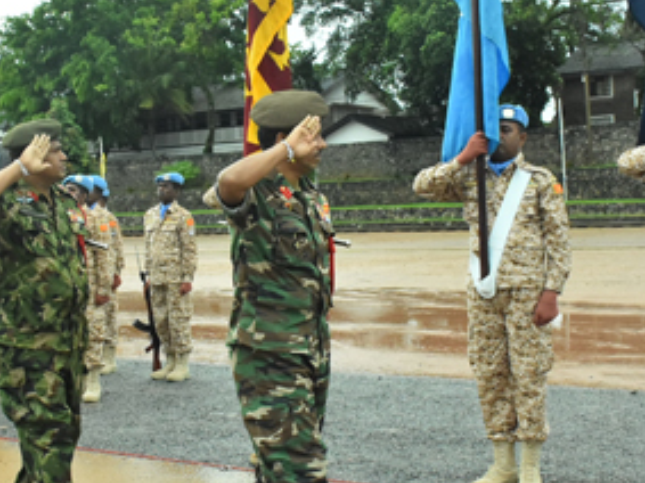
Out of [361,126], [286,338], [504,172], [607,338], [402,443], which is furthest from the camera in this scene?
[361,126]

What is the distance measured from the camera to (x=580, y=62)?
4724 cm

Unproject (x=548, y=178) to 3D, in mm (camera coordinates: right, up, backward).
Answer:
(1229, 347, -5288)

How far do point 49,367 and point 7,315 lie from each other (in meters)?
0.32

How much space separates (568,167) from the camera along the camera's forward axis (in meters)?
35.5

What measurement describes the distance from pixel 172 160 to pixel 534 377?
139ft

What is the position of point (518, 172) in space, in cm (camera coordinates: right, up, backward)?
(107, 39, -530)

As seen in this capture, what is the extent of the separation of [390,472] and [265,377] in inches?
91.1

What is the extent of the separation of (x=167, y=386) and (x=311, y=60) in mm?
40735

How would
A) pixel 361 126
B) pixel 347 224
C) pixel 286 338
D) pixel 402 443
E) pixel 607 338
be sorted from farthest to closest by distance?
pixel 361 126 → pixel 347 224 → pixel 607 338 → pixel 402 443 → pixel 286 338

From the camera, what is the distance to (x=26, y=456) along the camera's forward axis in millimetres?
4311

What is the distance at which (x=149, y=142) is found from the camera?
177ft

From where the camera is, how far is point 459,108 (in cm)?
556

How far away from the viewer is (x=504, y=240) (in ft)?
17.0

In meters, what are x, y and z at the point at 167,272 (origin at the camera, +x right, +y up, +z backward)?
(-1.56, -0.31, -9.52)

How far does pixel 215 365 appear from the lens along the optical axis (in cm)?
1030

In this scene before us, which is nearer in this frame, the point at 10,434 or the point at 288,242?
the point at 288,242

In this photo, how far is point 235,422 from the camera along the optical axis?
7388 mm

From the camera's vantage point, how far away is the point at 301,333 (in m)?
3.68

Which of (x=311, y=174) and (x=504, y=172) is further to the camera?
(x=504, y=172)

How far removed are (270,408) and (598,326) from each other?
28.2 ft

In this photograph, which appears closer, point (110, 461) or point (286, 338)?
point (286, 338)

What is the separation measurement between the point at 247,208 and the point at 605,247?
19890 millimetres
